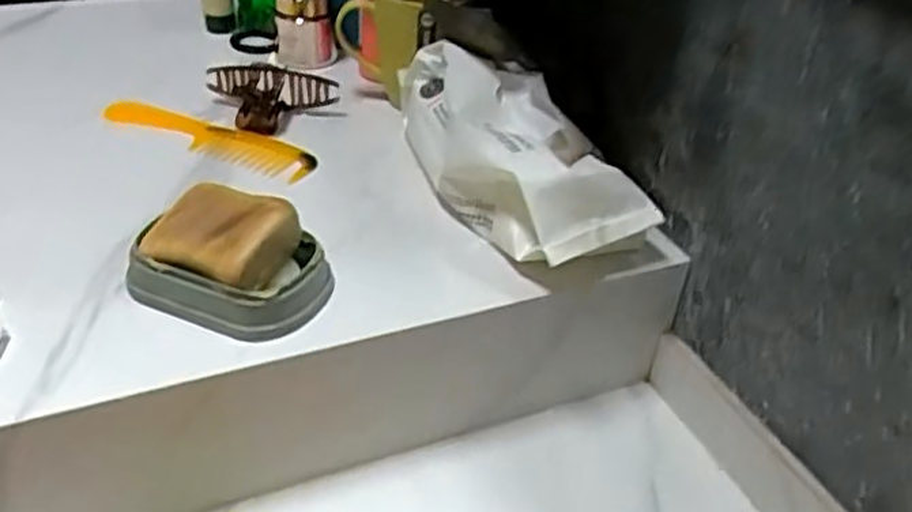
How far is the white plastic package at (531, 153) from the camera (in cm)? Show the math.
Edge pixels: (422, 47), (605, 252)
True size ≈ 21.0 cm
Apparent size = √((605 - 422)² + (252 - 47)²) = 275 px
Focal length ≈ 810 px
Distance from the camera = focal length · true size / apparent size = 810 · 21.0 / 275 = 61.9 cm
